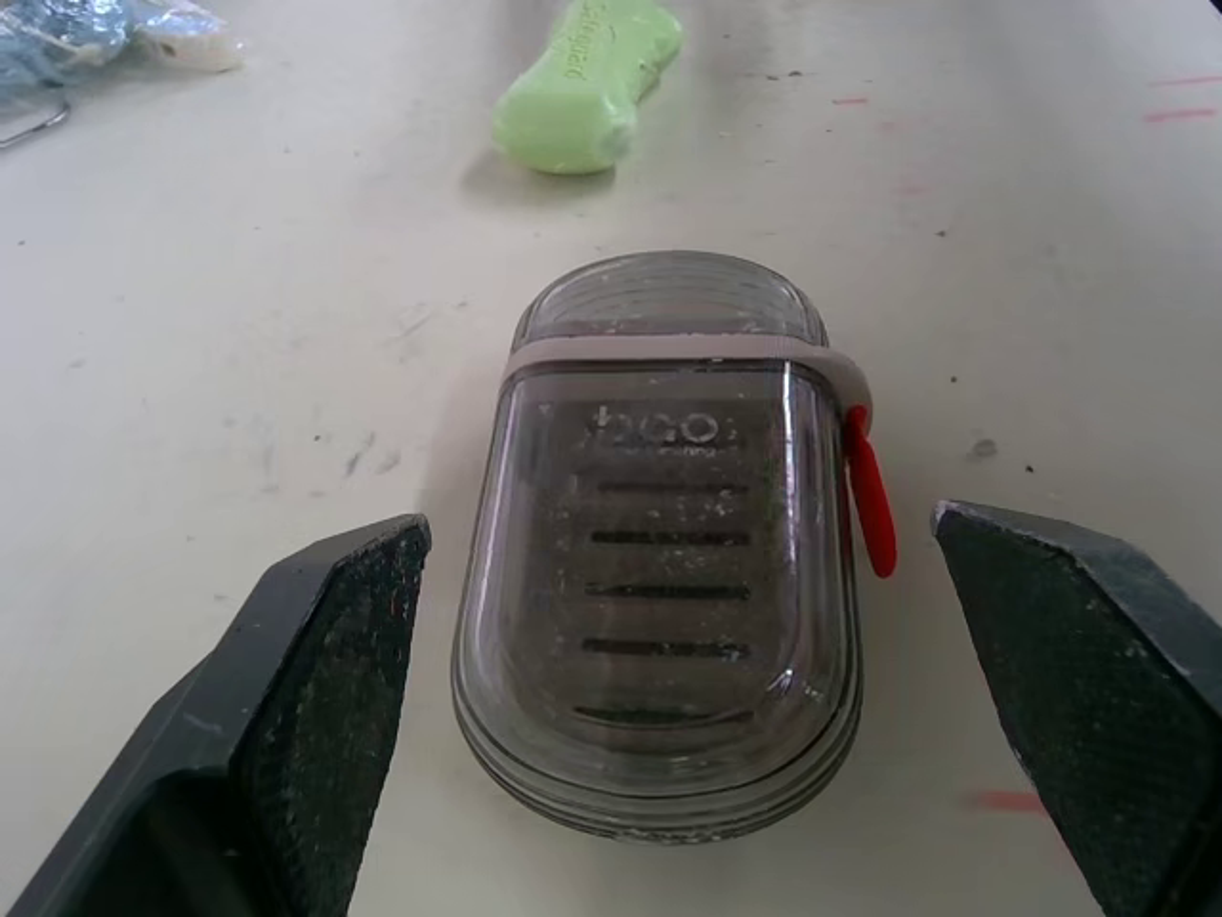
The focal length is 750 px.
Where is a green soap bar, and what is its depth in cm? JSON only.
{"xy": [566, 115], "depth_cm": 22.6}
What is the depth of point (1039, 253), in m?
0.202
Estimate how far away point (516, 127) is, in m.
0.232
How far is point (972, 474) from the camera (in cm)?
16.3
